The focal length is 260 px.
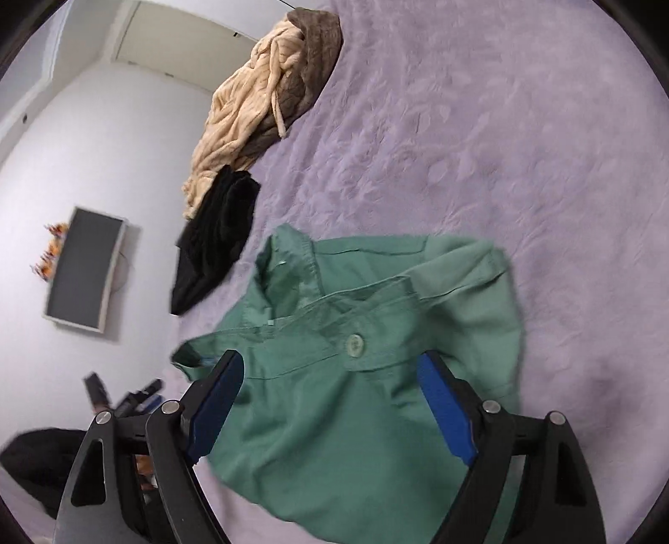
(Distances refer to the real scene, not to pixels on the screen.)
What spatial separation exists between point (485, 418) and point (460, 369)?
0.330 feet

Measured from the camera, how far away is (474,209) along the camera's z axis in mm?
183

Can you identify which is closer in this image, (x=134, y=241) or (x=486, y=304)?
(x=486, y=304)

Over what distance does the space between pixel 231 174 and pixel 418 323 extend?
1.784 ft

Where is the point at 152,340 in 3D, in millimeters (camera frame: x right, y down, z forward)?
(-1072, 393, 1216)

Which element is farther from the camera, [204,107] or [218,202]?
[204,107]

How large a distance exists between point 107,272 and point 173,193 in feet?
2.444

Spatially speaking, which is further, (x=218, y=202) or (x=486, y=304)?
(x=218, y=202)

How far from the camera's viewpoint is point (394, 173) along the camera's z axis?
0.255 m

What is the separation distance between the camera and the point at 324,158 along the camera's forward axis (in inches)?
14.05

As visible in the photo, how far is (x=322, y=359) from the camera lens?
0.240 metres

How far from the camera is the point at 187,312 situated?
2.198ft

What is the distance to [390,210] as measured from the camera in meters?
0.247

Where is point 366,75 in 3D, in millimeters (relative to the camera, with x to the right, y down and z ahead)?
(52, -316, 327)

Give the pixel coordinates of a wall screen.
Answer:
[82,275]

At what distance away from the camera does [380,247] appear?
0.232m

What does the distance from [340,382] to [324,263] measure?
0.411 feet

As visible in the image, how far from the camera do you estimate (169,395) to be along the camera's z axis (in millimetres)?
639
